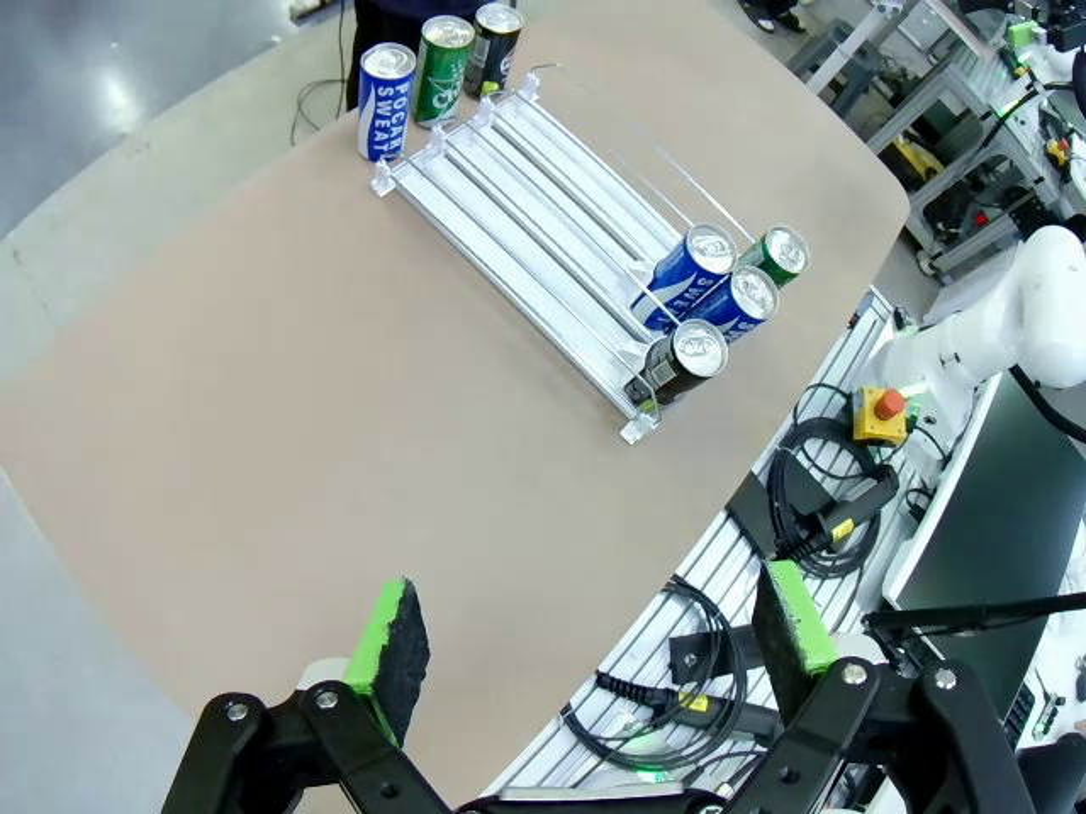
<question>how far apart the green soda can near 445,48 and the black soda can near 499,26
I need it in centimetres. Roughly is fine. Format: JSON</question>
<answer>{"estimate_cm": 9}</answer>
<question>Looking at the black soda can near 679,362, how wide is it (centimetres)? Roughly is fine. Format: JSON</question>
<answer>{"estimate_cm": 5}</answer>
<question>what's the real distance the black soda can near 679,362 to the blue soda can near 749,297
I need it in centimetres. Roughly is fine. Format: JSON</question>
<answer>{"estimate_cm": 9}</answer>
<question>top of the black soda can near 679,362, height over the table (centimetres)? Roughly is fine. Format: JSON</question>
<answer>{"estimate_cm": 13}</answer>
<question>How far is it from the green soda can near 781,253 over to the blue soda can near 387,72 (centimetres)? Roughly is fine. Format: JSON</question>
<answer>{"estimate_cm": 40}</answer>
